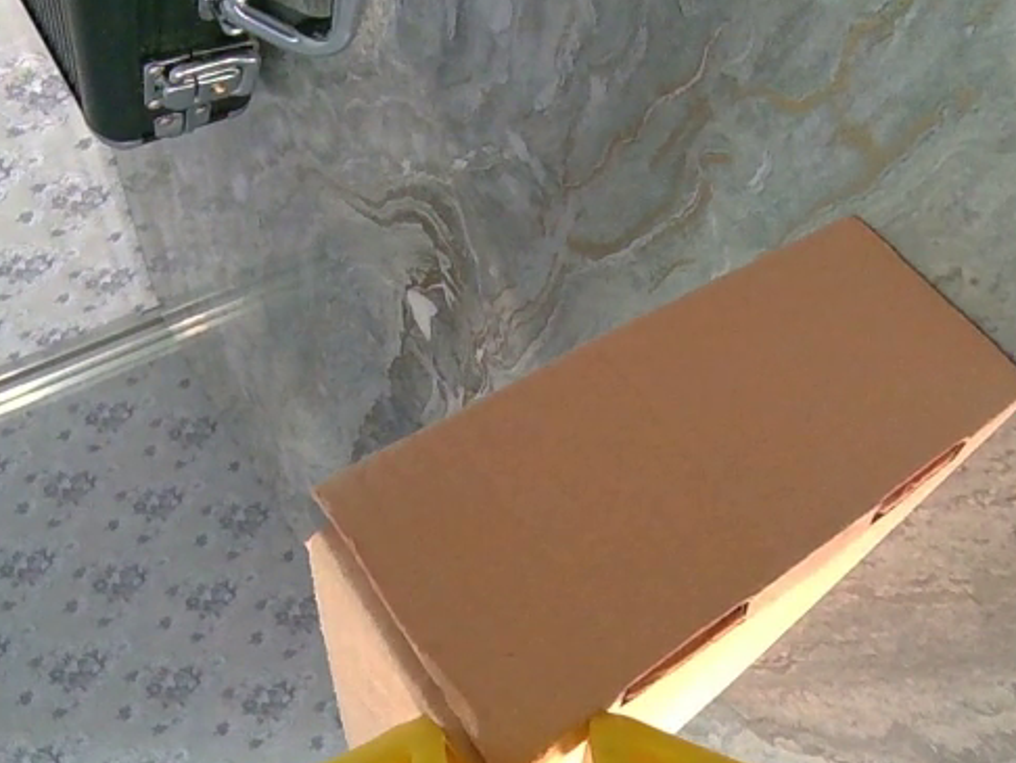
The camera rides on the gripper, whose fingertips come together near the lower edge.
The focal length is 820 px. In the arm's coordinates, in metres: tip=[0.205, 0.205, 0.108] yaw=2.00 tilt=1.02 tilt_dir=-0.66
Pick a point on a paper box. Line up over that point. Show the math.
Paper box: at (592, 544)
Spot straight below the gripper: (697, 638)
Gap right in the picture ≈ -0.012 m
Gap up in the picture ≈ 0.015 m
Picture right, in the arm's axes = (cos(yaw), sin(yaw)) = (cos(2.00), sin(2.00)) = (-0.416, 0.909)
Picture up, in the arm's axes = (-sin(yaw), cos(yaw)) = (-0.909, -0.416)
Move = gap right × picture right + gap up × picture up = -0.012 × (-0.416, 0.909) + 0.015 × (-0.909, -0.416) = (-0.009, -0.017) m
New position = tip + move = (0.205, 0.205) + (-0.009, -0.017) = (0.196, 0.188) m
Distance to move = √((-0.009)² + (-0.017)²) = 0.019 m
Lined up before the move (within 0.02 m)? 0.019 < 0.02, so yes
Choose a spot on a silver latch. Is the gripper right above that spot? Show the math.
Silver latch: at (185, 86)
Spot straight below the gripper: (697, 638)
Gap right in the picture ≈ -0.262 m
Gap up in the picture ≈ -0.029 m (measured parallel to the ground, though from here the point appears above the landing spot)
Picture right, in the arm's axes = (cos(yaw), sin(yaw)) = (cos(2.00), sin(2.00)) = (-0.416, 0.909)
Picture up, in the arm's axes = (-sin(yaw), cos(yaw)) = (-0.909, -0.416)
Move = gap right × picture right + gap up × picture up = -0.262 × (-0.416, 0.909) + (-0.029) × (-0.909, -0.416) = (0.135, -0.226) m
New position = tip + move = (0.205, 0.205) + (0.135, -0.226) = (0.340, -0.021) m
Distance to move = √(0.135² + (-0.226)²) = 0.263 m
Lined up (within 0.02 m)? 0.263 ≥ 0.02, so no
